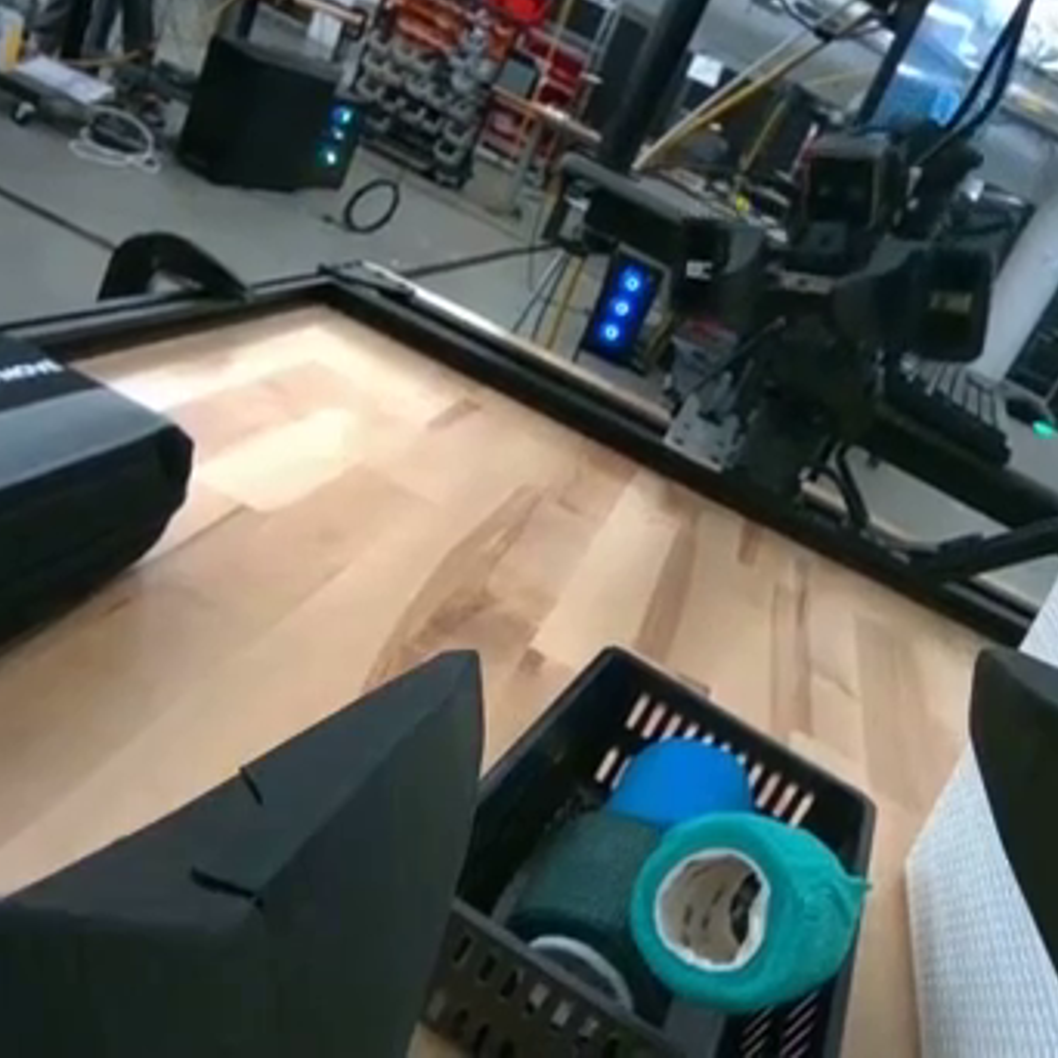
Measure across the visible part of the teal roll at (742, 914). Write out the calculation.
Actual size ~ 5.6 cm
Edge pixels: (640, 880), (848, 949)
Size in the image = sqrt((848 - 640)**2 + (949 - 880)**2) = 219 px
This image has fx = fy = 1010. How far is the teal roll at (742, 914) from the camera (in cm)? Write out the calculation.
Distance = focal length * actual size / size in the image = 1010 * 5.6 / 219 = 25.8 cm
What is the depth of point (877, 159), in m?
0.57
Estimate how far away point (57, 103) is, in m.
3.98
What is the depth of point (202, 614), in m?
0.38
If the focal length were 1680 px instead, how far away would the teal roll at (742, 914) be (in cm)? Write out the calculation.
Distance = focal length * actual size / size in the image = 1680 * 5.6 / 219 = 43.0 cm
